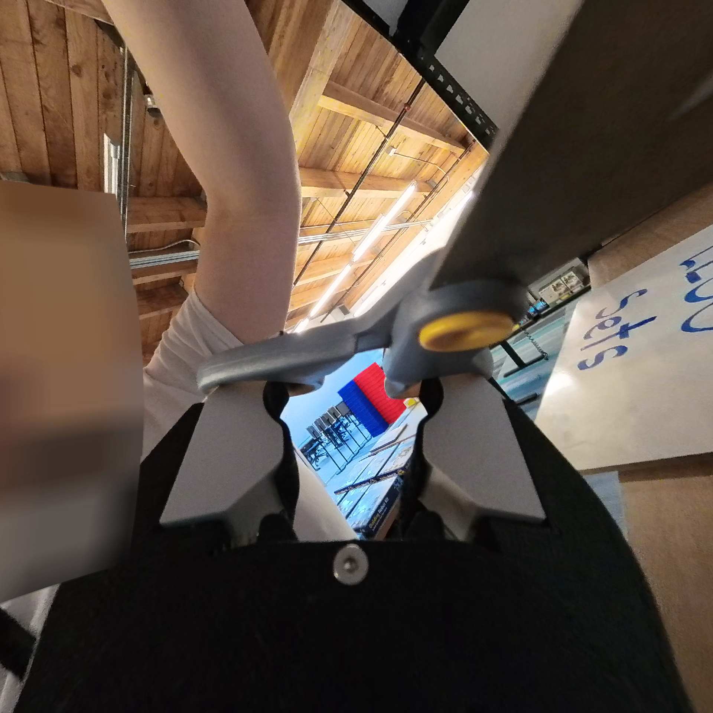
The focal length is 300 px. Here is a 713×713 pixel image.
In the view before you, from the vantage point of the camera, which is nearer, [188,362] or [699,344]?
[699,344]

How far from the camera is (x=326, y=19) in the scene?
1.634 m

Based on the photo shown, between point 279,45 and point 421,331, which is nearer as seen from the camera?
point 421,331

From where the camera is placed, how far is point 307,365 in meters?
0.082

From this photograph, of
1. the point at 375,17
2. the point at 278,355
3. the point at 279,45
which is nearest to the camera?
the point at 278,355

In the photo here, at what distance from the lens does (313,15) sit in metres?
1.658

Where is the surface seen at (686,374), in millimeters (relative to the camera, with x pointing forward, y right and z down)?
(147, 163, 9)

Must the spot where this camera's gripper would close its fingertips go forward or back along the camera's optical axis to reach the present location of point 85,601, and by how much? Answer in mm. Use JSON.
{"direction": "back", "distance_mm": 104}

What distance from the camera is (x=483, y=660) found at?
4.1 cm

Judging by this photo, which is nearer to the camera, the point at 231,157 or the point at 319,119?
the point at 231,157

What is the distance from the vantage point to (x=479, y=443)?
0.251 ft

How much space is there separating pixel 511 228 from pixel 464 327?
2.2 cm

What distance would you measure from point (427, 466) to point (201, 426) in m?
0.061

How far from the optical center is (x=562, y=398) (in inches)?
8.00

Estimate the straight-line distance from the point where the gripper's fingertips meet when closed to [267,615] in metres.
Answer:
0.121

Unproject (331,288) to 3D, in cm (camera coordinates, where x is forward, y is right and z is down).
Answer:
(425.2, -35.6, -96.3)

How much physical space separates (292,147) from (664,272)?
352mm

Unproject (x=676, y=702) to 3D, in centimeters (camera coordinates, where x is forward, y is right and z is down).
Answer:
(4.0, 4.3, 4.6)

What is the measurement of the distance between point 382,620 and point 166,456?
60mm

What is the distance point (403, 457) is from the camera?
1677 mm

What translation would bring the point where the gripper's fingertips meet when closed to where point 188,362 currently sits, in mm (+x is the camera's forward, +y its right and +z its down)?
(186, -189, 21)

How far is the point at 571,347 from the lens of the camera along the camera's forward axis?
265mm

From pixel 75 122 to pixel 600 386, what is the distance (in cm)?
277.0

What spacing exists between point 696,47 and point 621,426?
16.1 centimetres

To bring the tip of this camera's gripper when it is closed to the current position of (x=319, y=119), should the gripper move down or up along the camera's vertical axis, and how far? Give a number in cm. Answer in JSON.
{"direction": "up", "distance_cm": 229.7}

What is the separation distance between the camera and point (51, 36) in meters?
1.440

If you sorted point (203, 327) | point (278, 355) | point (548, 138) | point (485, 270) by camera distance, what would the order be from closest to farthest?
point (548, 138) < point (485, 270) < point (278, 355) < point (203, 327)
